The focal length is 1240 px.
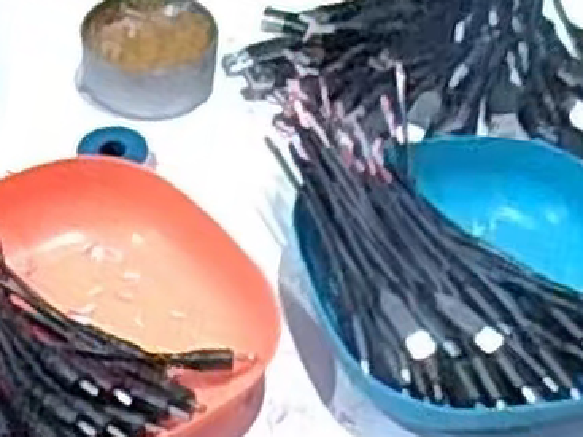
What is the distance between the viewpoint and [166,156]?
56.6cm

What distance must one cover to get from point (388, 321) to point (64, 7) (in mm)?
266

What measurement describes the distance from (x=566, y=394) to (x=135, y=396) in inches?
6.31

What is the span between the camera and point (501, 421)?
45.6cm

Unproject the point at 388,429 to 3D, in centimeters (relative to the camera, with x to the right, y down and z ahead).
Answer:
(3.6, 7.8, 45.8)

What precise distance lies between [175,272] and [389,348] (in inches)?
3.56

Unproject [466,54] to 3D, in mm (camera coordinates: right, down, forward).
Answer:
(82, -77, 611)

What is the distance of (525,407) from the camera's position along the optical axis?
457 millimetres

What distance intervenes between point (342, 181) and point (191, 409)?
0.124m

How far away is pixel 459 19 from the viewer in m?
0.634

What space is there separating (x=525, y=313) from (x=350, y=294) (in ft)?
0.225

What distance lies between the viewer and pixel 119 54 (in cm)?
58.1

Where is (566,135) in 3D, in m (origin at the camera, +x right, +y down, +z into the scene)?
(0.125, -0.037, 0.589)

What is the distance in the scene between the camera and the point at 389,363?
461 millimetres

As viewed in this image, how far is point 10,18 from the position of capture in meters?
0.617

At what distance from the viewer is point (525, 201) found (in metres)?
0.527

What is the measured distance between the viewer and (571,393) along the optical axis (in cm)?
46.6

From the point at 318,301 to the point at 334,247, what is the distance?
0.081 feet
